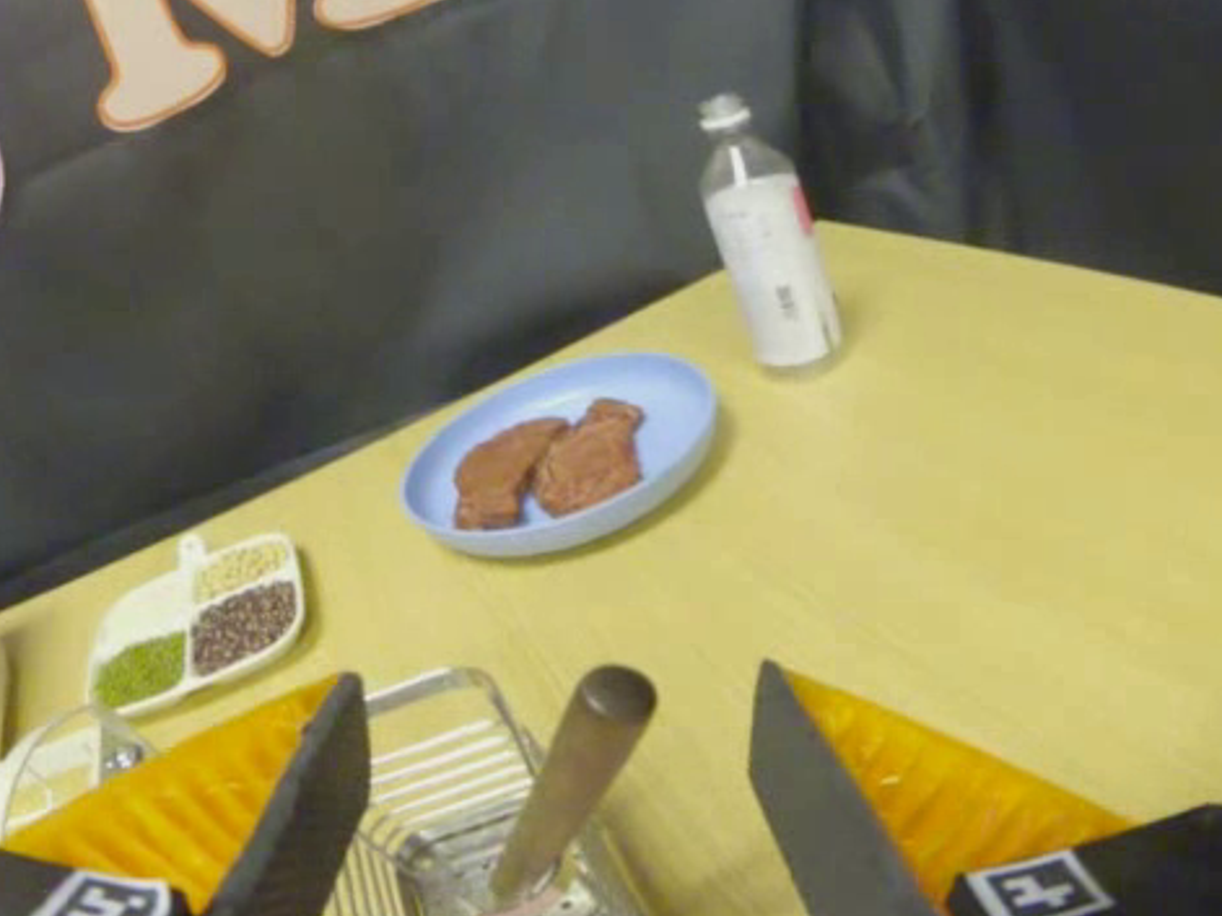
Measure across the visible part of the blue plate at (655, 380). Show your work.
Real size: about 20.9 cm
Edge pixels: (406, 509), (718, 405)
Size in pixels = sqrt((718 - 406)^2 + (509 - 405)^2) = 329 px
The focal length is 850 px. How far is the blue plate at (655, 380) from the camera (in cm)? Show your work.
Distance = focal length * real size / size in pixels = 850 * 20.9 / 329 = 54.0 cm
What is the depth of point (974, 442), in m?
0.413
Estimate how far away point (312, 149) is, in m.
0.730
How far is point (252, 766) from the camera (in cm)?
10.5
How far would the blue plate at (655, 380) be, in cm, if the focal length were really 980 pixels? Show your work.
Distance = focal length * real size / size in pixels = 980 * 20.9 / 329 = 62.3 cm
